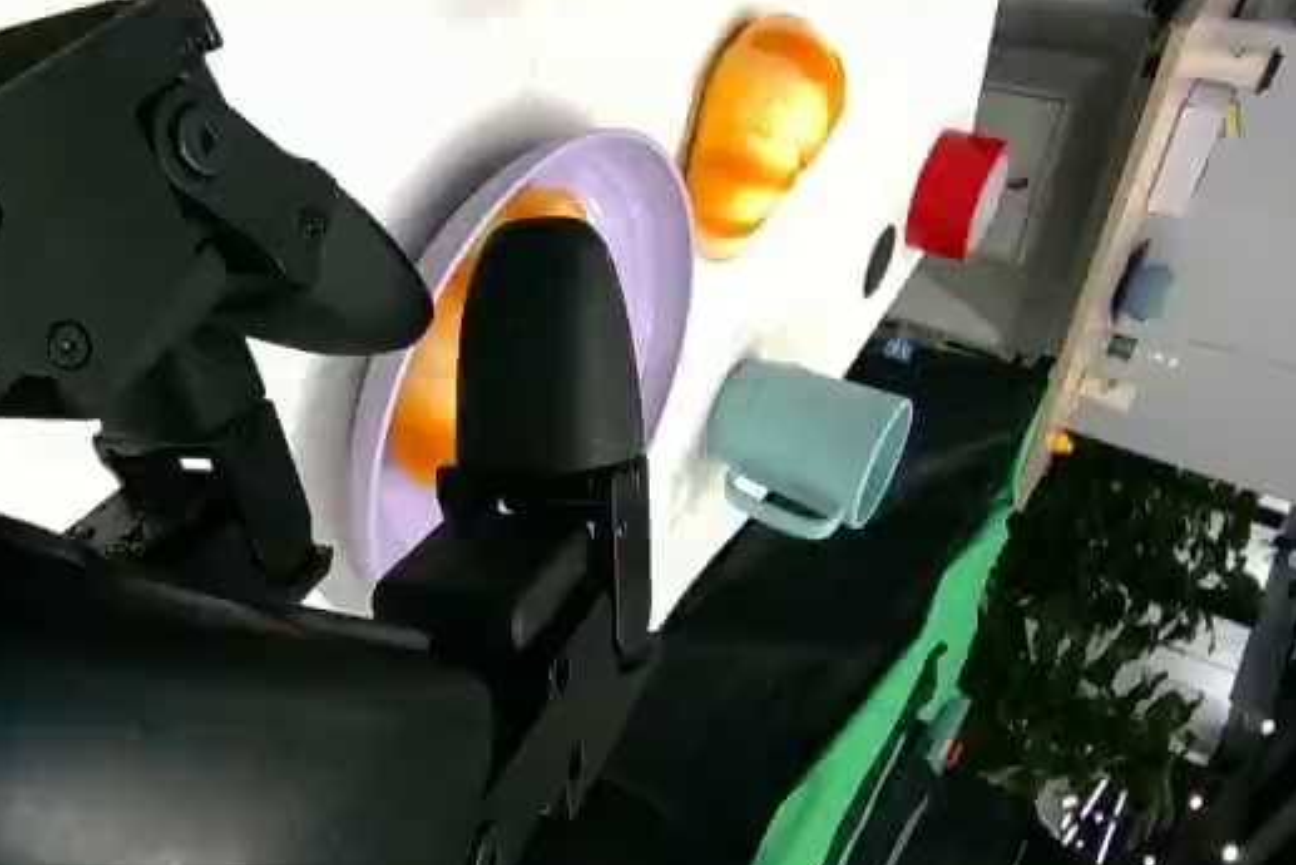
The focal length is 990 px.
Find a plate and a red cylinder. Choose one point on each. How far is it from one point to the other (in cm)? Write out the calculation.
Plate: at (637, 236), depth ~ 39.5 cm
Red cylinder: at (961, 189), depth ~ 75.7 cm
Offset across the image ~ 32.4 cm
Depth offset = 75.7 - 39.5 = 36.2 cm
Straight-line distance = sqrt(offset across the image**2 + depth offset**2) = sqrt(32.4**2 + 36.2**2) = 48.6 cm
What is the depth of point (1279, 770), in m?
4.247
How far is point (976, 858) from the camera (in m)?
2.963
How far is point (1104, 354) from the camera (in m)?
2.560
